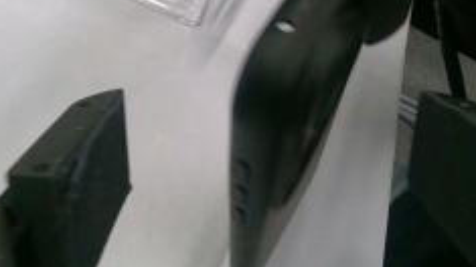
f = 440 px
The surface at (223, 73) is 0.0 centimeters above the table.
